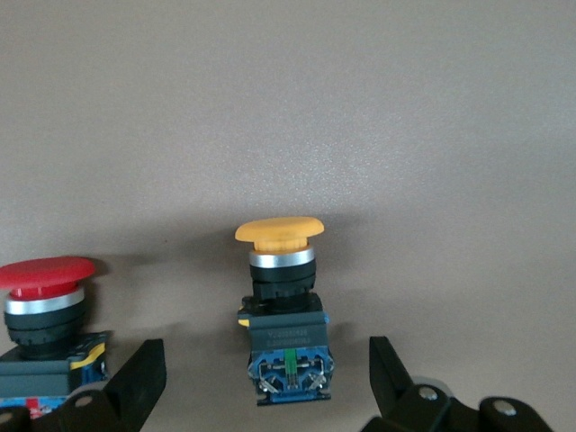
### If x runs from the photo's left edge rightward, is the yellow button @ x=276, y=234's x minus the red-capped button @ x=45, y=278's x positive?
yes

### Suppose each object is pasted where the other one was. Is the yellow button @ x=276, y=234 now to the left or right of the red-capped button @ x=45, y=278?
left

